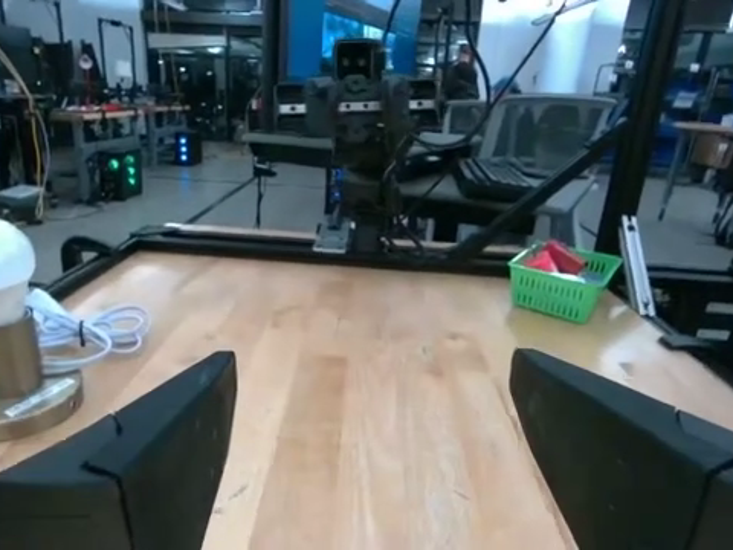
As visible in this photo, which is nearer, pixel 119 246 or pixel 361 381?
pixel 361 381

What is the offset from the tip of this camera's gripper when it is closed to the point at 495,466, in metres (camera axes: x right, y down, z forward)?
(0.092, 0.119, 0.255)

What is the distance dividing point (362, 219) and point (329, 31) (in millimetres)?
651

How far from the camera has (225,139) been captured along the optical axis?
17.894 feet

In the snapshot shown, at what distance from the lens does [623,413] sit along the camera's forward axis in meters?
0.08

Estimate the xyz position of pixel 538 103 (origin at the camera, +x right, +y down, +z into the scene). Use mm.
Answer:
(585, -590, 1751)

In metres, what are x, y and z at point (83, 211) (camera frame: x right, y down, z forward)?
(-2.566, -0.575, 4.271)

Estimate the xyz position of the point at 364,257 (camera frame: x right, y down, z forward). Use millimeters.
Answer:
(-5, -27, 769)

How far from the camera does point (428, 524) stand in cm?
30.8

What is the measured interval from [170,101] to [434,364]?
5470 mm

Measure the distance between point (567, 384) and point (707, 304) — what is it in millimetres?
837

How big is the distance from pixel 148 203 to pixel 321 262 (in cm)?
438.6

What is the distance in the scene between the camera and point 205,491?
0.277ft

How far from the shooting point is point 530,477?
35.8cm

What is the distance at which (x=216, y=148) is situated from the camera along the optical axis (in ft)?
18.38

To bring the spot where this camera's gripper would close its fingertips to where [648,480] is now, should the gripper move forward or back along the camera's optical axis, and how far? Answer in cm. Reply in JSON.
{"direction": "back", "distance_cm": 3.9}

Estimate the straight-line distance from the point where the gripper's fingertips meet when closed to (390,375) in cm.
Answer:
37.1

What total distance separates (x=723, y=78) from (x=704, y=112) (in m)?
0.29

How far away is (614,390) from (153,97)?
5766mm

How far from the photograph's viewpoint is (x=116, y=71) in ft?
15.58

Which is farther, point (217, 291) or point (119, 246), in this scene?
point (119, 246)

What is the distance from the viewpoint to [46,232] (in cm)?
364.0

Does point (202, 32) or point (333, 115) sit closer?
point (333, 115)

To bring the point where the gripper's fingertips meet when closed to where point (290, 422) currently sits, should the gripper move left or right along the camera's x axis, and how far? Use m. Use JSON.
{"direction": "left", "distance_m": 0.062}

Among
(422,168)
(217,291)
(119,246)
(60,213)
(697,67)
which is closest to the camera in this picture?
(217,291)

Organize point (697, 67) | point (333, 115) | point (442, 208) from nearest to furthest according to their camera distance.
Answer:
point (333, 115), point (442, 208), point (697, 67)

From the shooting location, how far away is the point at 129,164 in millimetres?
4649
